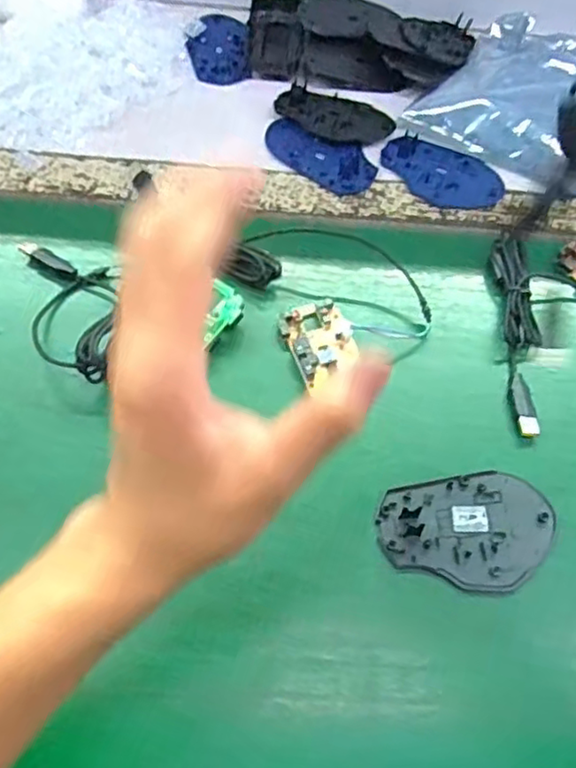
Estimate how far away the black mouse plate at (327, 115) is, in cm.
59.5
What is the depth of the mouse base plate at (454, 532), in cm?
40.5
